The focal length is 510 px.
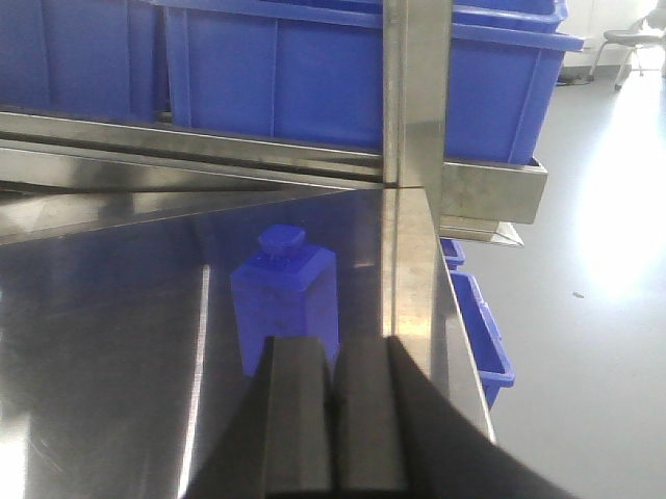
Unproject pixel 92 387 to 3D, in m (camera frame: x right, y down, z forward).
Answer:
(-0.138, 0.090, 0.300)

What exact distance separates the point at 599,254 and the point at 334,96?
162.0cm

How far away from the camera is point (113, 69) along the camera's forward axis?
2.165 ft

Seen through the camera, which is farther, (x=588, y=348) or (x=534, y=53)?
(x=588, y=348)

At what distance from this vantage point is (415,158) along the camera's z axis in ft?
1.826

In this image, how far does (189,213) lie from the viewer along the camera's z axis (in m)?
0.530

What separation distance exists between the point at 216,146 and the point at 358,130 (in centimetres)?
16.9

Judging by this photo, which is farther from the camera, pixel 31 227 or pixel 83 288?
pixel 31 227

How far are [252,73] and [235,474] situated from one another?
57.6 cm

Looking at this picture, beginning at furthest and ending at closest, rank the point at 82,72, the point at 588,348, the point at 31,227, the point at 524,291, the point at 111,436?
the point at 524,291
the point at 588,348
the point at 82,72
the point at 31,227
the point at 111,436

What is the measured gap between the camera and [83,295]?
1.286 ft

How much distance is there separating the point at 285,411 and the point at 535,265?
1892 mm

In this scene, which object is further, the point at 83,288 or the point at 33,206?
the point at 33,206

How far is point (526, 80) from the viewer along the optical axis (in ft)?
1.924

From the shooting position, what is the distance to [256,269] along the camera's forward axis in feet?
0.911

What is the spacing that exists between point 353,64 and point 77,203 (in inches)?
13.44

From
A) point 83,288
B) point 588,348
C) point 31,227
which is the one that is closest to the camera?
point 83,288

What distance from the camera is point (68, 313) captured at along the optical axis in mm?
369

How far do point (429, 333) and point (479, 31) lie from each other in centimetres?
37.4

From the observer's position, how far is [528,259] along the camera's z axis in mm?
1870

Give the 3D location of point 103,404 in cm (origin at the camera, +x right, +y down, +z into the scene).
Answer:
(-12.6, 9.6, 28.6)

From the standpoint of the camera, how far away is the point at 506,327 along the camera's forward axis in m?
1.545

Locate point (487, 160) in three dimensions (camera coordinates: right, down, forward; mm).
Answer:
(189, -87, 632)
